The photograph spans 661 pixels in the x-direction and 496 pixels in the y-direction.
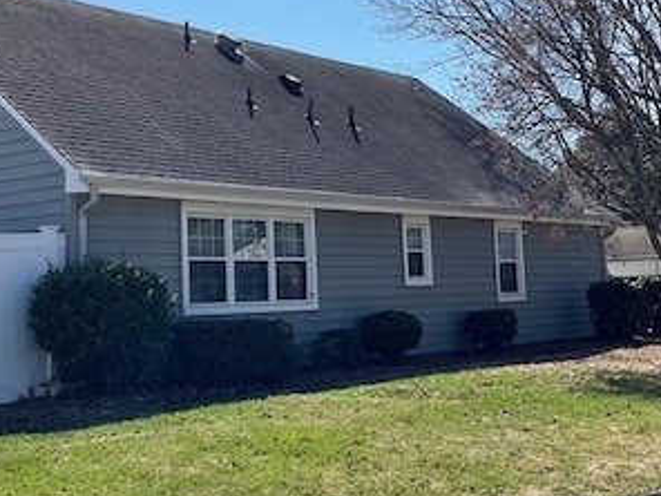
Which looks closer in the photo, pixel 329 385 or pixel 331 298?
pixel 329 385

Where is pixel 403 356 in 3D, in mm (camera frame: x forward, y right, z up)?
(17691, 1140, -1728)

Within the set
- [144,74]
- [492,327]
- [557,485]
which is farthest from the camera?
[492,327]

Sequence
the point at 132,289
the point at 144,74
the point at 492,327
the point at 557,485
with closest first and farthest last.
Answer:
1. the point at 557,485
2. the point at 132,289
3. the point at 144,74
4. the point at 492,327

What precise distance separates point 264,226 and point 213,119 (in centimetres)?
203

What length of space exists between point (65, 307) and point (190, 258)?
127 inches

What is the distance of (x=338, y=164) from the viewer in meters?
18.2

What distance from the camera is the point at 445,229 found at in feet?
65.9

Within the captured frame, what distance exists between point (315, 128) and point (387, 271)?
2.89m

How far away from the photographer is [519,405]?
11.6m

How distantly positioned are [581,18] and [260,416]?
9.09 metres

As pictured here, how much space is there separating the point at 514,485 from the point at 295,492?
1649 mm

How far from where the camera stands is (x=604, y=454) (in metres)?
9.21

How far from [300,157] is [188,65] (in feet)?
9.39

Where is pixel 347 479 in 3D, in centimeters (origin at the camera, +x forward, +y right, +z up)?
(777, 11, -163)

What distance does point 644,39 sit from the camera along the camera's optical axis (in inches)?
664

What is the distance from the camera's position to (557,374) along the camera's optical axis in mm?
14753

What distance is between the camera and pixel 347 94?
72.9 feet

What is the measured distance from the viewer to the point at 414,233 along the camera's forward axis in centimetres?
1937

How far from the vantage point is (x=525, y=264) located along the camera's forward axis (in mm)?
22395

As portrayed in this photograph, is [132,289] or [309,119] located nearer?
[132,289]

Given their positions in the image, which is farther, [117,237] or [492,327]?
[492,327]

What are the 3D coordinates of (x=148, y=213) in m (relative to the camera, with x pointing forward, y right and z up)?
(14.15, -2.41, 0.46)
